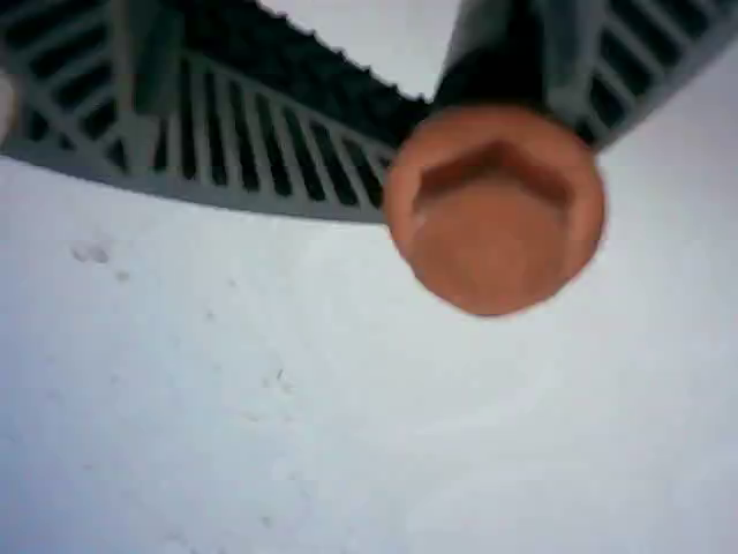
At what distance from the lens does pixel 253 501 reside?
0.201 meters

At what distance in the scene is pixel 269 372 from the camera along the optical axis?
0.224m

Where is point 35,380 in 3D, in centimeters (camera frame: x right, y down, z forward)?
(-12.9, 4.0, 20.3)

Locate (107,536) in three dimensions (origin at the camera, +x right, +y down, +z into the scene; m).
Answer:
(-0.094, 0.093, 0.187)

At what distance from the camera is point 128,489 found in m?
0.195

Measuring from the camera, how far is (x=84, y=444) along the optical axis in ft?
0.648

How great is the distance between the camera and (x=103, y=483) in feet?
0.636

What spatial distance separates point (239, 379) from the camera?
22.0 centimetres

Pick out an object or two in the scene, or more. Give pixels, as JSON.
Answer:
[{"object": "dark sleeve", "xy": [494, 57]}]

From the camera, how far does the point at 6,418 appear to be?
0.194m

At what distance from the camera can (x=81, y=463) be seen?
0.195 metres
